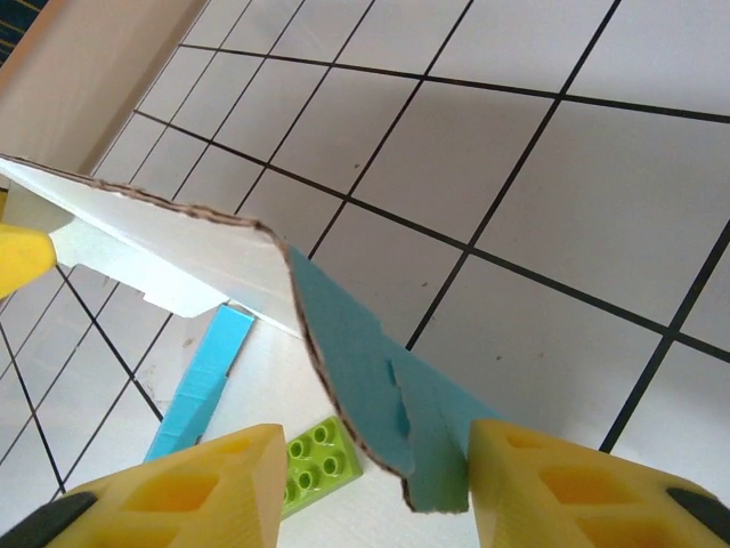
Input: The spot at pixel column 293, row 361 is how far from the camera, in centimetres? Use a full sentence.
Output: The spot at pixel column 293, row 361 sits 27.6 cm from the camera.
Input: The spot at pixel column 153, row 133 is how far from the camera, in centimetres? Use a full sentence.
Output: The spot at pixel column 153, row 133 sits 50.5 cm from the camera.
Input: The spot at pixel column 611, row 312 is how far from the camera, in centimetres? Use a full sentence.
Output: The spot at pixel column 611, row 312 sits 19.5 cm from the camera.
Input: The spot at pixel column 492, row 319 is how far from the camera, in centimetres? Use a full sentence.
Output: The spot at pixel column 492, row 319 sits 22.2 cm from the camera.
Input: The spot at pixel column 31, row 454 is how far from the camera, in centimetres? Use a full sentence.
Output: The spot at pixel column 31, row 454 sits 38.9 cm from the camera.
Input: The spot at pixel column 454, row 137 is how far from the camera, in centimetres? Use a full sentence.
Output: The spot at pixel column 454, row 137 sits 27.7 cm from the camera.
Input: Work out how far the spot at pixel column 559, row 276 is from the camera's viewpoint. Answer in centimetres. Use a full sentence.
Output: Judging by eye, the spot at pixel column 559, row 276 is 21.2 cm from the camera.
Input: Estimate, in the real 3D scene, the distance from the spot at pixel column 293, row 361 to the spot at pixel column 31, row 454. Answer in centimetres. Use a full sentence.
Output: The vector from the spot at pixel column 293, row 361 to the spot at pixel column 31, row 454 has a length of 29.1 cm.
